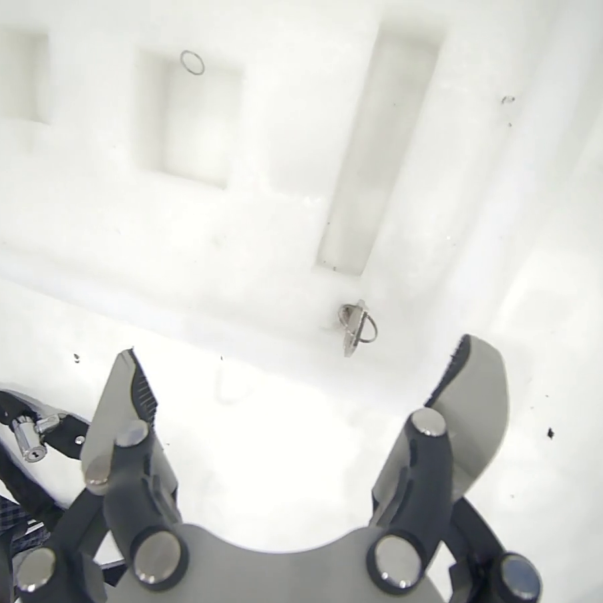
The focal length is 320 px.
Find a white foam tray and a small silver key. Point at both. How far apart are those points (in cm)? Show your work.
White foam tray: pixel (74, 220), depth ≈ 16.7 cm
Small silver key: pixel (357, 322), depth ≈ 15.0 cm
Gap across the image ≈ 15.8 cm
Depth gap = 16.7 - 15.0 = 1.7 cm
Distance = √(gap across the image² + depth gap²) = √(15.8² + 1.7²) = 15.9 cm
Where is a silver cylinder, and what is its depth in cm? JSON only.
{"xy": [30, 438], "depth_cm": 27.2}
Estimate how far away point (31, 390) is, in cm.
29.2
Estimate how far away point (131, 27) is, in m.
0.12
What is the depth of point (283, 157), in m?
0.13
